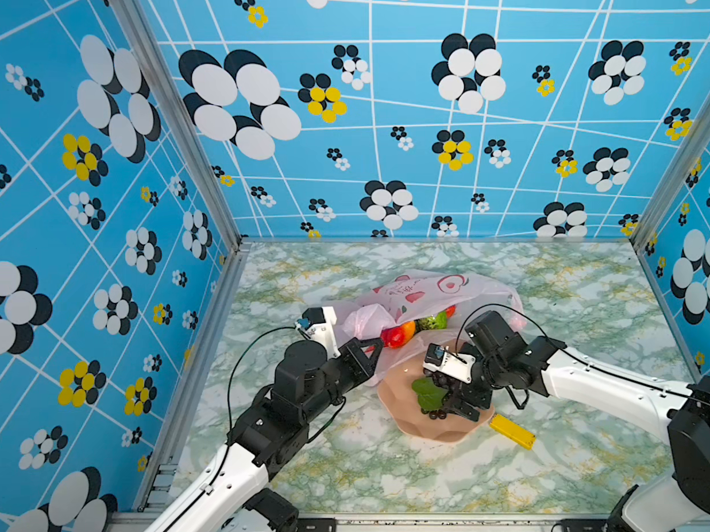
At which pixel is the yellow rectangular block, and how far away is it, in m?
(519, 434), 0.868 m
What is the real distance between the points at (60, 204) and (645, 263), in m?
1.360
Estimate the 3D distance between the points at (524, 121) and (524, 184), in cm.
17.8
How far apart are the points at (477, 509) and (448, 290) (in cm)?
42.5
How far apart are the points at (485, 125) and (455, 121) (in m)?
0.072
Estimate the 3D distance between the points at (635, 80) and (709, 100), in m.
0.179
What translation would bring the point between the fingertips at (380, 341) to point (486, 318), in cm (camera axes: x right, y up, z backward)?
17.6, 4.7, 6.8
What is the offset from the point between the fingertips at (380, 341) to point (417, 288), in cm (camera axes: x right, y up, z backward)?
6.9, 9.0, -17.6
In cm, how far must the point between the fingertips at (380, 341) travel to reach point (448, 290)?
22.0
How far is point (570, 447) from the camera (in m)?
0.860
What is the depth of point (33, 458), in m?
0.621
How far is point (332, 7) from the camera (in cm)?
80.7
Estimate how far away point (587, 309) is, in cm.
107.5
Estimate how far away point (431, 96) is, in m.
0.939
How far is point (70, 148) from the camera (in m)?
0.678
